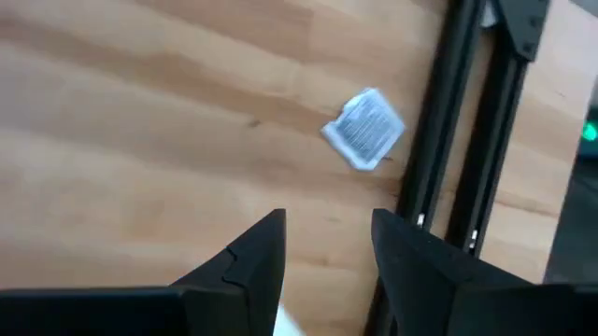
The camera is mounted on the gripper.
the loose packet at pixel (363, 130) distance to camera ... 22.6 cm
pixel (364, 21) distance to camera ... 21.9 cm
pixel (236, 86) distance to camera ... 19.5 cm
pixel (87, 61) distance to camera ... 16.7 cm
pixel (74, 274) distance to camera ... 17.5 cm
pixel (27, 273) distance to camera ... 16.8 cm
